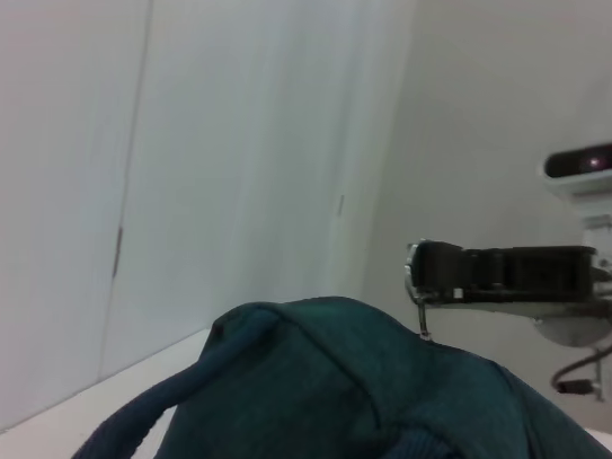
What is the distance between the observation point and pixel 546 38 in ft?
4.70

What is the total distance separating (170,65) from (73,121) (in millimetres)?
128

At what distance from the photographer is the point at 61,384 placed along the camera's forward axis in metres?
0.56

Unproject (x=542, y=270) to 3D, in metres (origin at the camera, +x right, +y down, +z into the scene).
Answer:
(0.096, 0.017, 0.284)

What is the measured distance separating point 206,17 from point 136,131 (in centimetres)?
13.7

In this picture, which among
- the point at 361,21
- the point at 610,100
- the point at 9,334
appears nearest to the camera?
the point at 9,334

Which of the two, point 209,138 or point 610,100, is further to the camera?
point 610,100

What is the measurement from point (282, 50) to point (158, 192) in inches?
10.94

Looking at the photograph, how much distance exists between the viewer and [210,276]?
0.77 metres

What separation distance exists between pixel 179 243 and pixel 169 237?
2.4 cm

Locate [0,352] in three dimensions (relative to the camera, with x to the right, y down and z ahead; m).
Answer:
(-0.214, 0.086, 0.480)

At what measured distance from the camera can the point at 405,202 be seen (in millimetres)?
1524

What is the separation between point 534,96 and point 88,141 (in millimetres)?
1153

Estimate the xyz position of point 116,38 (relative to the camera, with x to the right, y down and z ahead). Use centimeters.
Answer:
(-14.1, -14.2, 51.4)

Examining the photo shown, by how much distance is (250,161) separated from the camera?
799 mm

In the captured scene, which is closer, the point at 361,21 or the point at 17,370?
the point at 17,370

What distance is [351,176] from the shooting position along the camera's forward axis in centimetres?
124.5

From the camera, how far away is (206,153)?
2.264 ft

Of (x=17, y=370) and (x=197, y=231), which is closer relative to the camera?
(x=17, y=370)

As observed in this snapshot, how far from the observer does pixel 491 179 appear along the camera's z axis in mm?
1483

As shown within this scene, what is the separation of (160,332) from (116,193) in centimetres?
19.3

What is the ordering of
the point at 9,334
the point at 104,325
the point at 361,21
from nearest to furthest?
the point at 9,334
the point at 104,325
the point at 361,21

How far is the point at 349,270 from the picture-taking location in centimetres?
140.7
